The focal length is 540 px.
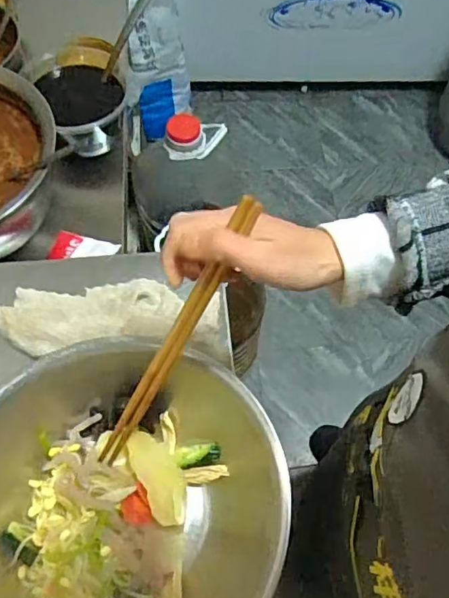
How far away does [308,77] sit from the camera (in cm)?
180.4

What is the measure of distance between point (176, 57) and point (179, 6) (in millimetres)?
136

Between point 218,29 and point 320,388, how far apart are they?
1028 mm

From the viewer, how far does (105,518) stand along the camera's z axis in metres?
0.484

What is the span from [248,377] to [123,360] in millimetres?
881

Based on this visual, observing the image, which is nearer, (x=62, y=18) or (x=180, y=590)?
(x=180, y=590)

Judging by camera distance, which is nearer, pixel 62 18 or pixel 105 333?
pixel 105 333

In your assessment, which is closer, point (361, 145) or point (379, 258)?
point (379, 258)

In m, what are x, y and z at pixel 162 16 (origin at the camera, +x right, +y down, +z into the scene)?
(-0.150, -0.720, 1.376)

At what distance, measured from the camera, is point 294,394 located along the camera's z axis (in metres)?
1.388

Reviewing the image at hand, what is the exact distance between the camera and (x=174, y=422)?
553mm

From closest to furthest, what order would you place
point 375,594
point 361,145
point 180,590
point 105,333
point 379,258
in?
point 379,258
point 375,594
point 180,590
point 105,333
point 361,145

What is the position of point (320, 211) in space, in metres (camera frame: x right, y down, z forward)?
(0.311, -0.281, 1.693)

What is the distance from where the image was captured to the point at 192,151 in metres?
1.117

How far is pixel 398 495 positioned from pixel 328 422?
1.104 metres

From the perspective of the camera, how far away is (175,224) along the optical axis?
37.4cm

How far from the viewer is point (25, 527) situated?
1.647 feet

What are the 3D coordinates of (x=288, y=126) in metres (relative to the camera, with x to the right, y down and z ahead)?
(0.228, -0.597, 1.832)

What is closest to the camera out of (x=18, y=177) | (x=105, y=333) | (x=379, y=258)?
(x=379, y=258)

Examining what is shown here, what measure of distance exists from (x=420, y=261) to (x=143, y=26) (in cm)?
123.3

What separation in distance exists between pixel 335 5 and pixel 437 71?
51.2cm

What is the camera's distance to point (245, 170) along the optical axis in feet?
5.792

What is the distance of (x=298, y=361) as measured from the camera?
139.1 centimetres
